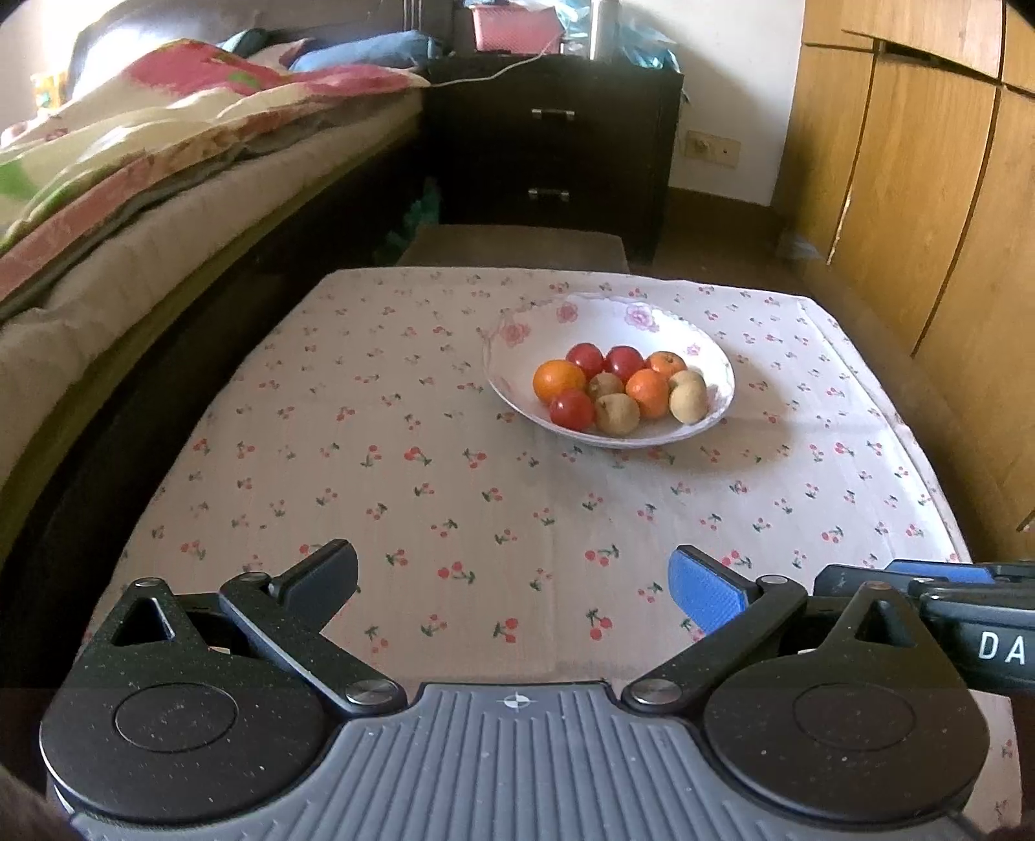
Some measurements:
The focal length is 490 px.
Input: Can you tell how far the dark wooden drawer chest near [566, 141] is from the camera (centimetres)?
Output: 94.2
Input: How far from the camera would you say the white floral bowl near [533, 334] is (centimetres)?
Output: 39.2
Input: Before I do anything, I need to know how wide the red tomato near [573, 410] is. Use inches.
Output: 1.1
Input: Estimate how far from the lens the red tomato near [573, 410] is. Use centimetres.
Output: 30.1
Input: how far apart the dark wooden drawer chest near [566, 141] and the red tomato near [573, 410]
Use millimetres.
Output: 917
